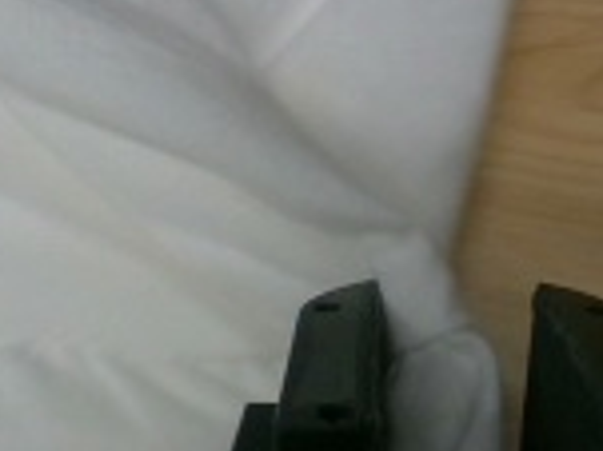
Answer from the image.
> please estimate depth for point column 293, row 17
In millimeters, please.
138 millimeters.
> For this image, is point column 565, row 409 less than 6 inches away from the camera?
Yes.
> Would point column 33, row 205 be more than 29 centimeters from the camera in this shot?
No.
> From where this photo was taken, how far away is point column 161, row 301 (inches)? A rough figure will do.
4 inches.
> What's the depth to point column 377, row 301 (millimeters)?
97 millimeters.
